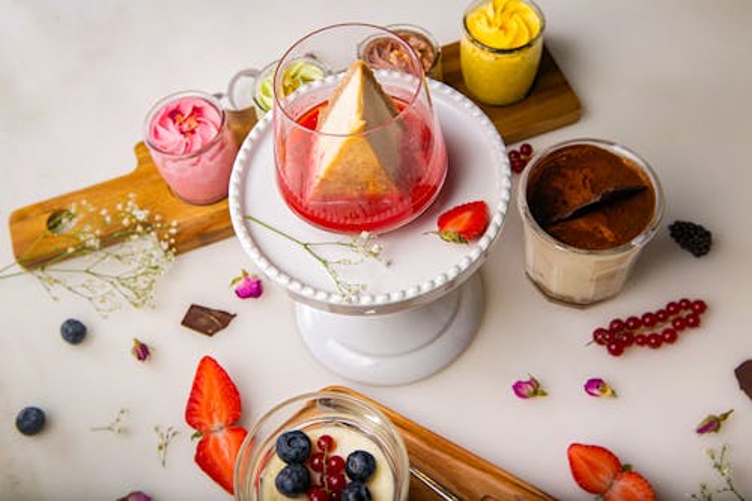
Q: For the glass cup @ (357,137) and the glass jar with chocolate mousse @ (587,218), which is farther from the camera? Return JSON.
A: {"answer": "glass jar with chocolate mousse"}
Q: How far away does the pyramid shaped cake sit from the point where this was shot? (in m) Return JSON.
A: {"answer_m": 0.670}
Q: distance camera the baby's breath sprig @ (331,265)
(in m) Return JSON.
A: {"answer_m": 0.699}
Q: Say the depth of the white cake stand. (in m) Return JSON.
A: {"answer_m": 0.690}
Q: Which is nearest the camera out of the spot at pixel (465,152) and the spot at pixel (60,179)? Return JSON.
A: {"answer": "spot at pixel (465,152)"}
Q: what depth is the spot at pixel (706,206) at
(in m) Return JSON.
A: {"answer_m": 0.834}
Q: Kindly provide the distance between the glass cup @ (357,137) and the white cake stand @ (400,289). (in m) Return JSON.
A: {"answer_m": 0.081}
